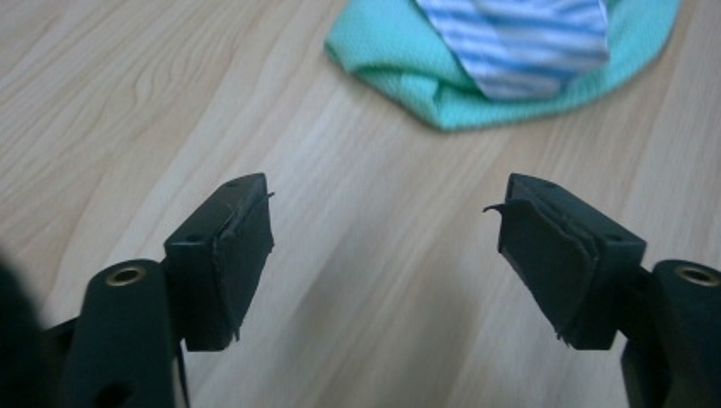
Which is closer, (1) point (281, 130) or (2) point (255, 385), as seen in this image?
(2) point (255, 385)

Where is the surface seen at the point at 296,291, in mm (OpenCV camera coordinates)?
(-21, 29, 122)

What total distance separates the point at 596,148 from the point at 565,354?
0.266 feet

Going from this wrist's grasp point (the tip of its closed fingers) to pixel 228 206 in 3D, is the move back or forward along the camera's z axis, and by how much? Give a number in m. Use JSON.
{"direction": "back", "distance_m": 0.032}

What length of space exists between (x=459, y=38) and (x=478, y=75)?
1.7 cm

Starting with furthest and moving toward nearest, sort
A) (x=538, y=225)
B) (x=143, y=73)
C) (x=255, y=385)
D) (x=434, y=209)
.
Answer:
(x=143, y=73) > (x=434, y=209) > (x=255, y=385) > (x=538, y=225)

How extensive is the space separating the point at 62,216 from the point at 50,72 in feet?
0.267

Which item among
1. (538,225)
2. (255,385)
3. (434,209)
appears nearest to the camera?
(538,225)

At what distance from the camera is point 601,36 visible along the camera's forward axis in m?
0.133

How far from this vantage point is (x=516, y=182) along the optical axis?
92 millimetres

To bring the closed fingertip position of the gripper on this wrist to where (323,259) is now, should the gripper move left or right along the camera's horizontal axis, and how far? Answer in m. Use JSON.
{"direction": "left", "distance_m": 0.023}

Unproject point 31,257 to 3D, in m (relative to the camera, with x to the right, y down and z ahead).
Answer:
(-0.117, 0.019, 0.130)

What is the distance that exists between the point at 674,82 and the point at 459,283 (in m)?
0.135

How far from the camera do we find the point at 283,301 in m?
0.121

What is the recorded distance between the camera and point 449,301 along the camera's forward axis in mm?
120

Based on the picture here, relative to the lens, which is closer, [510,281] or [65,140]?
[510,281]

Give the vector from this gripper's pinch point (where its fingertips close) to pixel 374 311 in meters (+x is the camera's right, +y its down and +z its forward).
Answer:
(-0.005, 0.028, 0.006)

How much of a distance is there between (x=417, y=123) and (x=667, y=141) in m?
0.099

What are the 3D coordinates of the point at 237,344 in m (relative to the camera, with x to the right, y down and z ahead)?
(-0.038, 0.044, 0.115)

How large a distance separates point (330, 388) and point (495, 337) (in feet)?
0.174

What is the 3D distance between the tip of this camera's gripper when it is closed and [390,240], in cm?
1.8

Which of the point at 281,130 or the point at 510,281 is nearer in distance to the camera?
the point at 510,281

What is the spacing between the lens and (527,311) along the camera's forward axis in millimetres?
117

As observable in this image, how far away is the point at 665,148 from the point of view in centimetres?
14.3

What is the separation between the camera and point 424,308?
119 mm

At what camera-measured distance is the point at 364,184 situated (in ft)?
0.458

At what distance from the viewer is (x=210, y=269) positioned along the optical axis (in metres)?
0.067
